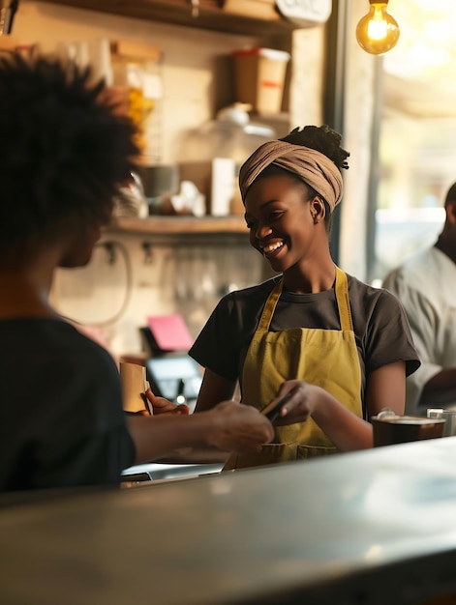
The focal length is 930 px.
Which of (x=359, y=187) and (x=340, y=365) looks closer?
(x=340, y=365)

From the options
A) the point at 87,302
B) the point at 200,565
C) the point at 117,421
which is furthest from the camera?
the point at 87,302

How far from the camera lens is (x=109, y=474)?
1.01m

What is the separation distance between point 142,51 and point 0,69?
8.62 ft

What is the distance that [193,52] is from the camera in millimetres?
3912

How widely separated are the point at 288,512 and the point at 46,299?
0.37m

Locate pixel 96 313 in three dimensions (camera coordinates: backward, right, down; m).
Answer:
(-3.71, -0.52, 0.04)

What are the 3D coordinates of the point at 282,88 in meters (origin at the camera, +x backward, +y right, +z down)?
(-4.00, 0.23, -0.92)

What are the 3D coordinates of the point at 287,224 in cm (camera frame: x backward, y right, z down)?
(-174, 11, -15)

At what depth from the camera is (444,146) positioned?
14.3 feet

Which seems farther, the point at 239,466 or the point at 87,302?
the point at 87,302

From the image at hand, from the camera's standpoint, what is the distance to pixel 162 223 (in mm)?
3541

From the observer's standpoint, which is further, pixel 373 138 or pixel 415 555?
pixel 373 138

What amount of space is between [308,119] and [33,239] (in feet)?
10.4

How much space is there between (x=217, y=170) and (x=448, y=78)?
126 centimetres

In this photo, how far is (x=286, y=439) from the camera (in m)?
1.69

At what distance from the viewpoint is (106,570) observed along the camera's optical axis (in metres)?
0.72

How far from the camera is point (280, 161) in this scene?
68.8 inches

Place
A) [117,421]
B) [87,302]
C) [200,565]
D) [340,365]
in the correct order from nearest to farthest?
[200,565] < [117,421] < [340,365] < [87,302]

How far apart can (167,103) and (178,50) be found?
226mm

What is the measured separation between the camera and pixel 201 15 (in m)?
3.68

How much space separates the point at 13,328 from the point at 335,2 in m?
3.40

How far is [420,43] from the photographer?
4.19 metres
